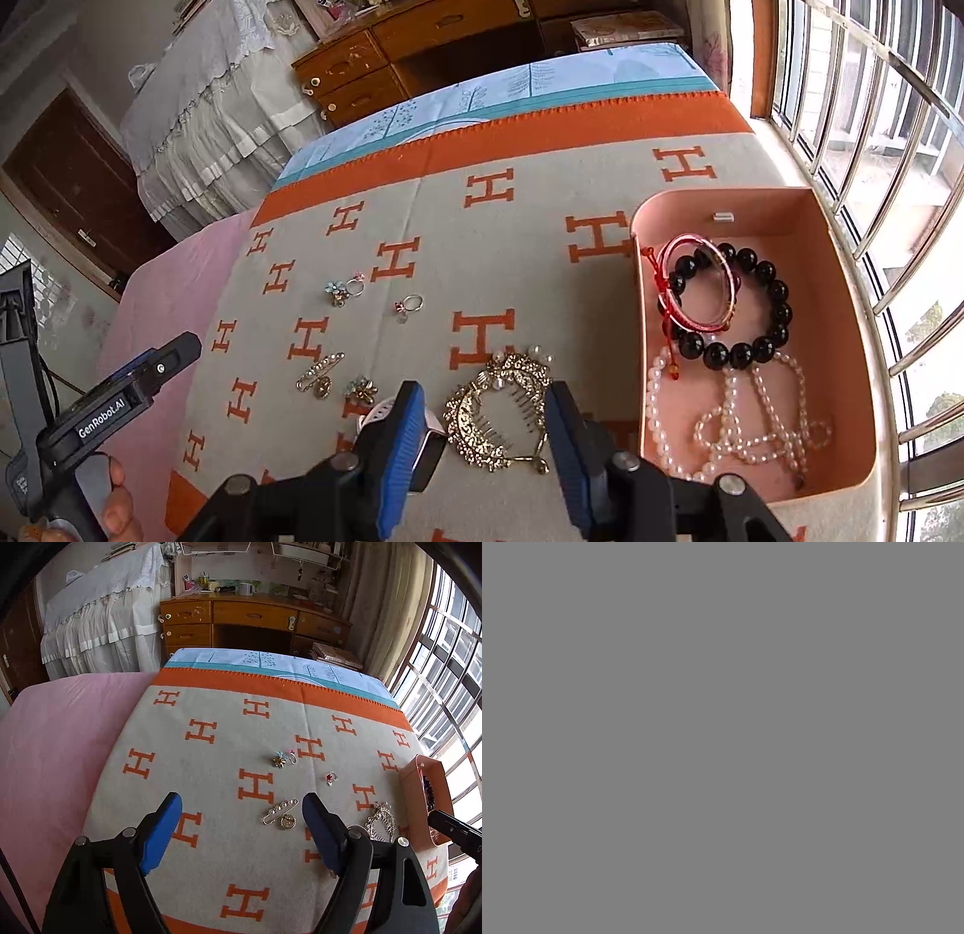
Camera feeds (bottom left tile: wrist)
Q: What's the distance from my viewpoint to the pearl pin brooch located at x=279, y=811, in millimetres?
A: 216mm
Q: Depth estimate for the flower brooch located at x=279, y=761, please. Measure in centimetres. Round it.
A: 25cm
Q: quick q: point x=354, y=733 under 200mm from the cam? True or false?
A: false
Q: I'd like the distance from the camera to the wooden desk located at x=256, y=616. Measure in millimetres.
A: 919mm
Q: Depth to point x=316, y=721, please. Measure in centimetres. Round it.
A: 32cm
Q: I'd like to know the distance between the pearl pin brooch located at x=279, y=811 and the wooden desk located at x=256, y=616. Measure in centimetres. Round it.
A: 106cm
